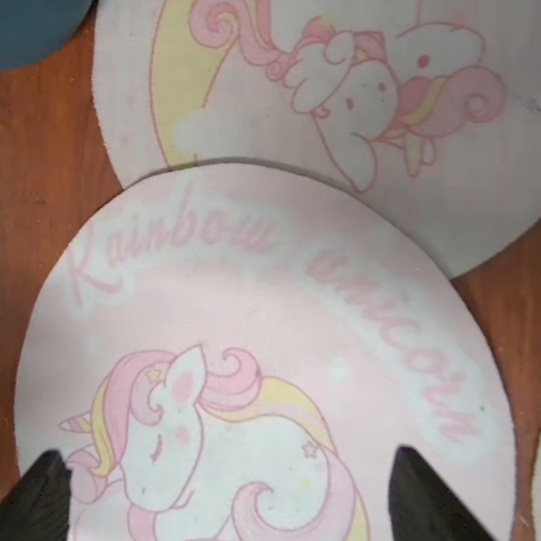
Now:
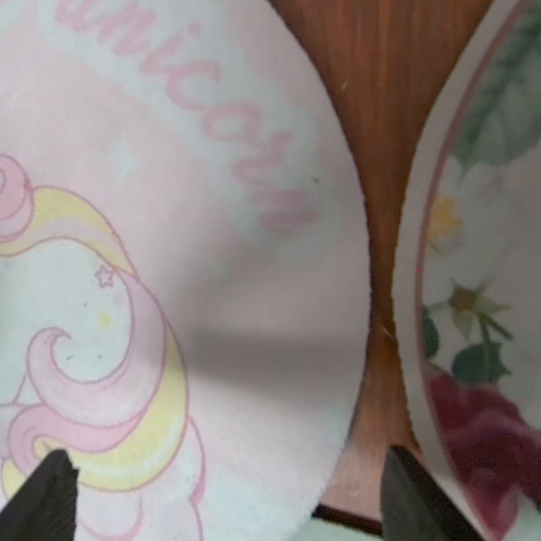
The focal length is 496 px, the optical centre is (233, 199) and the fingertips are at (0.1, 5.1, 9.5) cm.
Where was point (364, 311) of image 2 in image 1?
[510, 504]
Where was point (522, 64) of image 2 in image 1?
out of view
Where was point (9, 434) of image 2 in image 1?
out of view
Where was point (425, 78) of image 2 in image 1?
out of view
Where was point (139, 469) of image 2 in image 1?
out of view
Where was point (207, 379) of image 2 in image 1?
out of view
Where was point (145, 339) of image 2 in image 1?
[337, 502]
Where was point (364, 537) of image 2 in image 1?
out of view
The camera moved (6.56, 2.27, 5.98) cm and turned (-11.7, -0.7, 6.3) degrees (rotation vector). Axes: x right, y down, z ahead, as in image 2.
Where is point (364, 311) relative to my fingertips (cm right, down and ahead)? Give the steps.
Match in image 1: (510, 504)
Lens distortion: small
Without the rotation = (510, 504) rotated by (11.7, 0.7, -6.3) degrees = (517, 352)
Disparity in x = 517 - 364 = 153 px
Pixels from centre = 517 - 233 = 284 px
Depth = (focal length * move right - pixels from centre * move ahead) / disparity = (496 * 6.56 - 284 * 5.98) / 153 = (3253.76 - 1698.32) / 153 = 1555.44 / 153 = 10.2 cm
Right of the camera ≈ 2.7 cm
Down from the camera ≈ 2.1 cm
From the fingertips = (right, down, depth) - fingertips = (2.7, 2.1, 10.2) - (0.1, 5.1, 9.5) = (2.6, -3.0, 0.7) cm
Would the fingertips close on that exact spot? no
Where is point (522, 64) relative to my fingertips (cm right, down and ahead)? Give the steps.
Match in image 1: out of view, so can't triangulate
Depth by eye ≈ 8.5 cm
Right of the camera = (x - centre x) * depth / focal length = (522 - 233) * 8.5 / 496 = 5.0 cm
Down from the camera = (y - centre y) * depth / focal length = (64 - 199) * 8.5 / 496 = -2.3 cm
From the fingertips = (right, down, depth) - fingertips = (5.0, -2.3, 8.5) - (0.1, 5.1, 9.5) = (4.9, -7.4, -1.0) cm
Would the fingertips close on that exact spot? no
